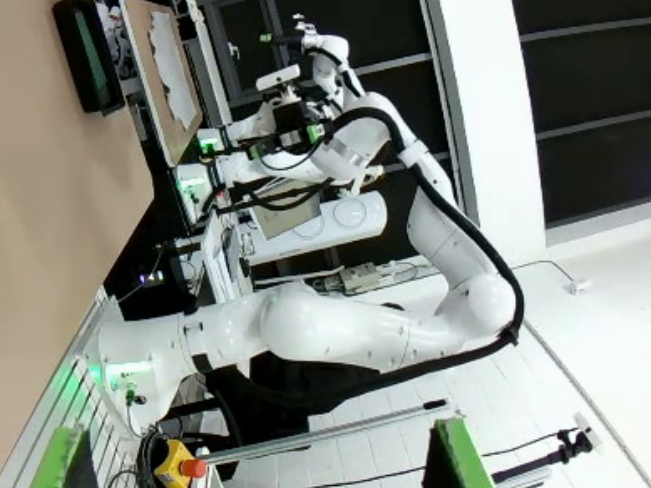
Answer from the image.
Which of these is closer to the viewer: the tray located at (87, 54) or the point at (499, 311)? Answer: tray located at (87, 54)
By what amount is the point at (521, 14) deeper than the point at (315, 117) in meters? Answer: 3.70
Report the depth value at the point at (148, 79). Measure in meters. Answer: 1.88
